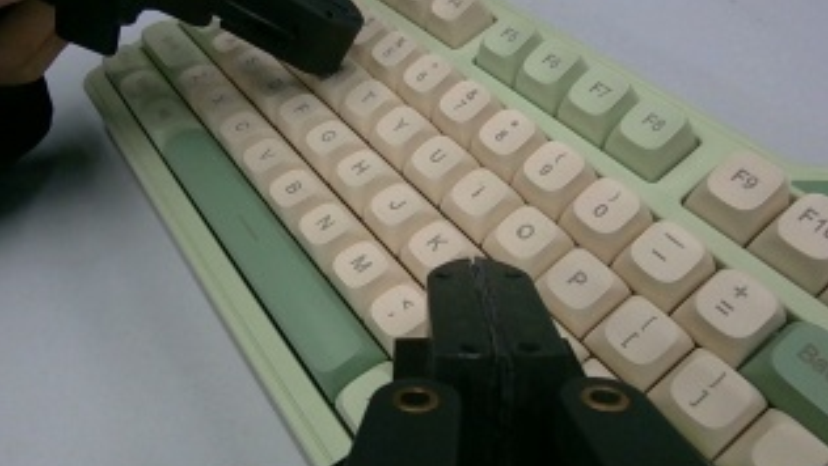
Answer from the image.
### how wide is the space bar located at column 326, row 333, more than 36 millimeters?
no

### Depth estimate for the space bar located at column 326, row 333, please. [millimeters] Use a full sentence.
The distance between the lens and the space bar located at column 326, row 333 is 147 millimeters.

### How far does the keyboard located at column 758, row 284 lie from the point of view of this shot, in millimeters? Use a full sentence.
The camera is separated from the keyboard located at column 758, row 284 by 126 millimeters.

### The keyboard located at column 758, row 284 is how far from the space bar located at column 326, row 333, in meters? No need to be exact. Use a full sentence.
The straight-line distance between the space bar located at column 326, row 333 and the keyboard located at column 758, row 284 is 0.10 meters.

